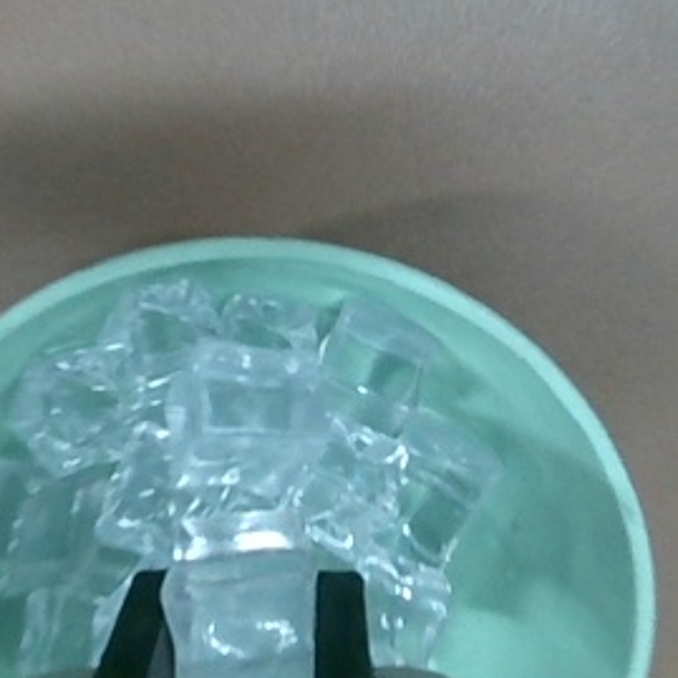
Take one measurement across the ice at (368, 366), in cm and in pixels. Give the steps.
True span ≈ 2.1 cm
Edges: (322, 343), (419, 392)
Apparent span = √((419 − 322)² + (392 − 343)²) = 109 px
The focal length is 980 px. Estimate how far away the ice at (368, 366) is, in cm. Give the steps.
Depth = focal length × true span / apparent span = 980 × 2.1 / 109 = 18.9 cm
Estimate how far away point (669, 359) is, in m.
0.209
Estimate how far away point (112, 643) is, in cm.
13.6
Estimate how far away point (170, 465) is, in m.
0.182
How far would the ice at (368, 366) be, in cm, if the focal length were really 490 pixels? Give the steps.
Depth = focal length × true span / apparent span = 490 × 2.1 / 109 = 9.4 cm
